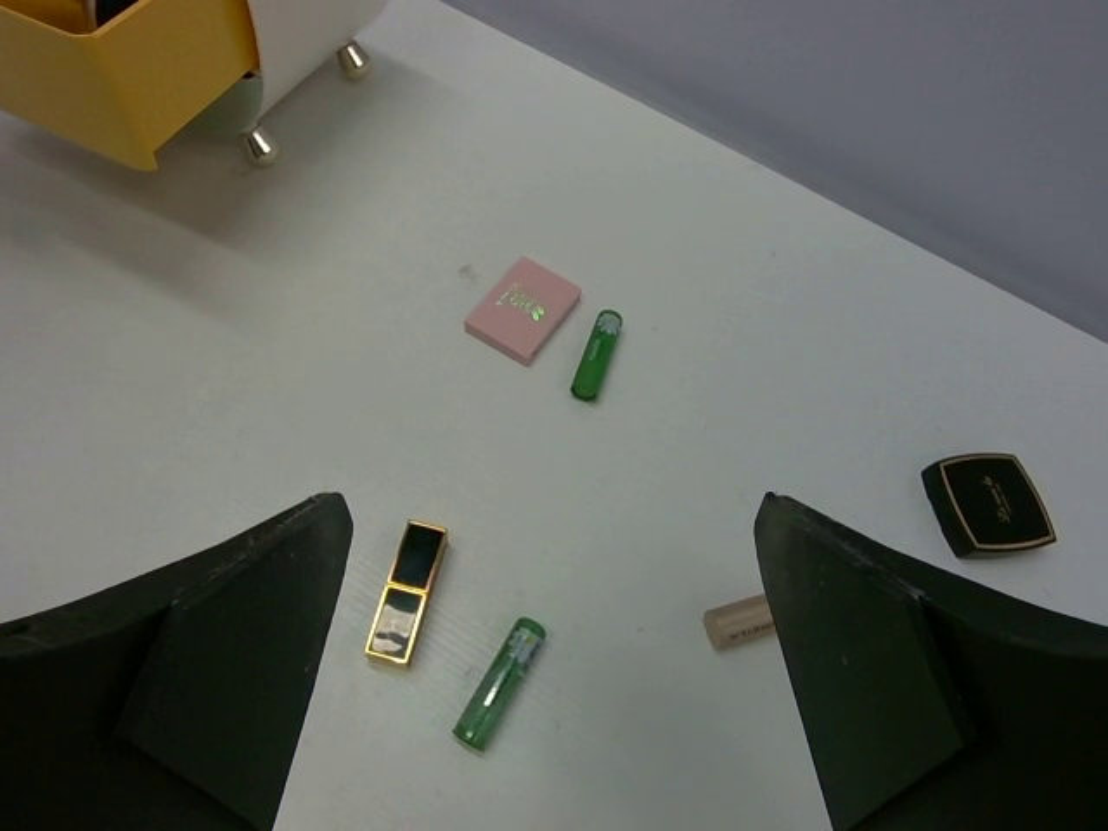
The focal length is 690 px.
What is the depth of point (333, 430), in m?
0.420
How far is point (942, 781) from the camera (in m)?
0.077
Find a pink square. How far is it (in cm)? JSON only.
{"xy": [521, 312], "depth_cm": 47.1}
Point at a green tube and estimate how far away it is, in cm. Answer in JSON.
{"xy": [499, 684], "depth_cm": 34.5}
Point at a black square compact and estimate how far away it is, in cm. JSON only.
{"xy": [987, 504], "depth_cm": 42.8}
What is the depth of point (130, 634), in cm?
7.5
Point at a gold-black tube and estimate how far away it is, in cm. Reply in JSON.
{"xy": [405, 592], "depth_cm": 35.7}
